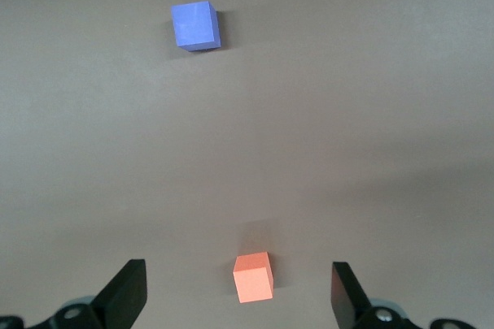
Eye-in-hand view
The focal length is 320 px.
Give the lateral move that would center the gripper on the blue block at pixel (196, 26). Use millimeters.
Maybe 87 mm left.
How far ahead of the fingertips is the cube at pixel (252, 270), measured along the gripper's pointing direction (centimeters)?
Roughly 37.6 cm.
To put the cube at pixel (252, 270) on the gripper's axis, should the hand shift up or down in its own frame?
It's down in the gripper's frame.
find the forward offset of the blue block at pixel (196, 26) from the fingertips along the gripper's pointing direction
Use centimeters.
I'd say 34.5 cm.
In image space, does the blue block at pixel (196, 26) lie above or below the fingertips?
The blue block at pixel (196, 26) appears above the fingertips in the frame.
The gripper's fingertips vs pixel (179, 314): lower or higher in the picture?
The gripper's fingertips are higher in the picture.
